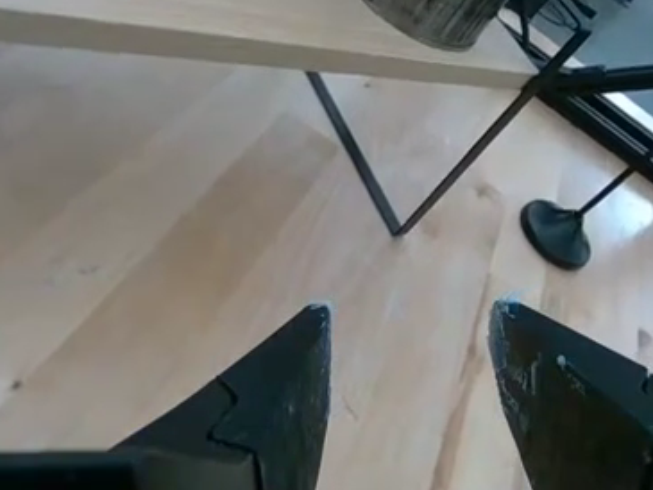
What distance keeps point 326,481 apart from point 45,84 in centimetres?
26.6

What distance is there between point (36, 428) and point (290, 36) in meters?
0.182

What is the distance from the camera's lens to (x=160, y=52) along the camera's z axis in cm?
18.7

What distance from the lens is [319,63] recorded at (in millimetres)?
220

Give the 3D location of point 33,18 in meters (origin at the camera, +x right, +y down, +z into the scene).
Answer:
(-0.081, -0.063, 0.161)

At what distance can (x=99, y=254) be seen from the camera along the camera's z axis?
29.0cm

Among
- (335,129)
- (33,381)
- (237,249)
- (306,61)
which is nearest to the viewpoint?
(306,61)

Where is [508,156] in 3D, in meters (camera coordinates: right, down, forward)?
(0.168, -0.082, 0.524)

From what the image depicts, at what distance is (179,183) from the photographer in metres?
0.337

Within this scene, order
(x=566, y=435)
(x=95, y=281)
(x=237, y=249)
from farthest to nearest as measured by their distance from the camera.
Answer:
(x=237, y=249)
(x=95, y=281)
(x=566, y=435)

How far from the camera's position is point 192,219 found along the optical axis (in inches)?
12.85

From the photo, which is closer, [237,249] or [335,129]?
[237,249]

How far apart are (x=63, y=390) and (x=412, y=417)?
0.568 feet

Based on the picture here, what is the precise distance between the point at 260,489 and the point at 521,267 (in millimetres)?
408

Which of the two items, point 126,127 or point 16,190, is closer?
point 16,190

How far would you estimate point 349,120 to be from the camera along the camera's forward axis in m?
0.445

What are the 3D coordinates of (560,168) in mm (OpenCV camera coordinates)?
(231, -75, 557)

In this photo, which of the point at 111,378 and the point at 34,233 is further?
the point at 34,233

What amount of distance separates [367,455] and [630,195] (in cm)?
45.3

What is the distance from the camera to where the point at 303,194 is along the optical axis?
377 millimetres

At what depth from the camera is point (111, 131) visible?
1.103 ft

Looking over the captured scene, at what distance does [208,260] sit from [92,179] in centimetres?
7.5

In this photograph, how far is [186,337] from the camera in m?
0.285
